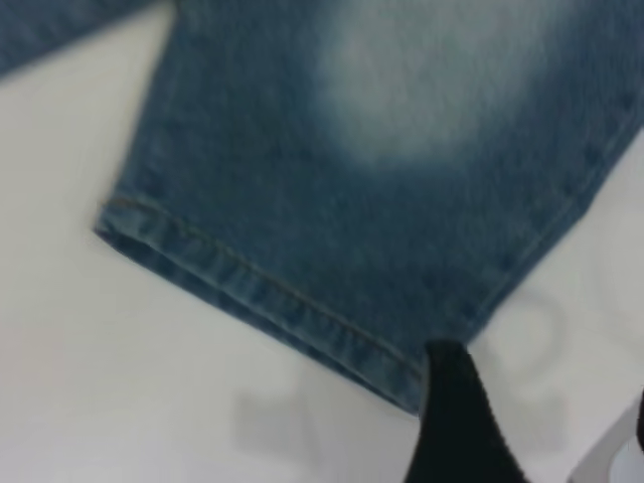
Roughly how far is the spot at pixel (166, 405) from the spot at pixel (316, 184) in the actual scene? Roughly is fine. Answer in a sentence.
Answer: The 3D distance between the spot at pixel (166, 405) and the spot at pixel (316, 184) comes to 125 millimetres.
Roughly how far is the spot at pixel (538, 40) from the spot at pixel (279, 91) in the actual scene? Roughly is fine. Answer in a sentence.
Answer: The 3D distance between the spot at pixel (538, 40) and the spot at pixel (279, 91) comes to 125 millimetres.
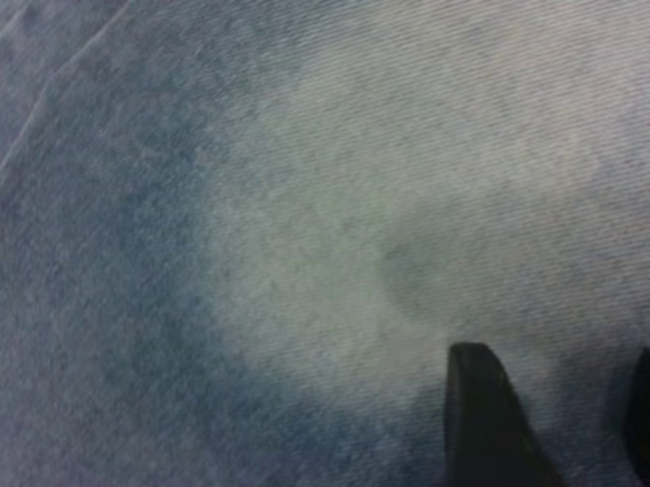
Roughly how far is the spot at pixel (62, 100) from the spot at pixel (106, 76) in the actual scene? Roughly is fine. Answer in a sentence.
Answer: The 3D distance between the spot at pixel (62, 100) and the spot at pixel (106, 76) comes to 13 millimetres.
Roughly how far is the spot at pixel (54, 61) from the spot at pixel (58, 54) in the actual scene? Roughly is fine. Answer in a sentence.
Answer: The 3D distance between the spot at pixel (54, 61) and the spot at pixel (58, 54) comes to 2 millimetres.
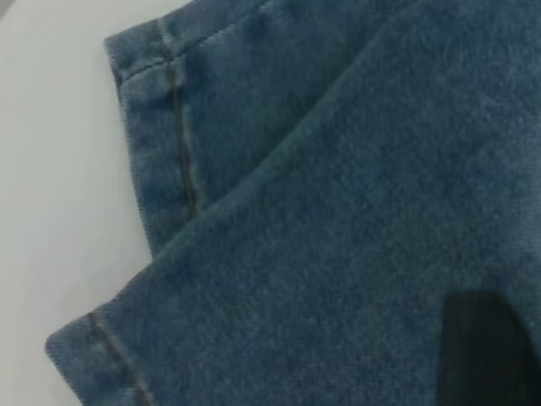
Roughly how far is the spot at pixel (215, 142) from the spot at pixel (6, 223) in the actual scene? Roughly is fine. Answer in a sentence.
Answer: The 3D distance between the spot at pixel (215, 142) and the spot at pixel (6, 223) comes to 71 millimetres.
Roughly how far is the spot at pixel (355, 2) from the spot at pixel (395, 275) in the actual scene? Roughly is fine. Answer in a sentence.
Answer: The 3D distance between the spot at pixel (355, 2) and the spot at pixel (395, 275) comes to 76 millimetres.
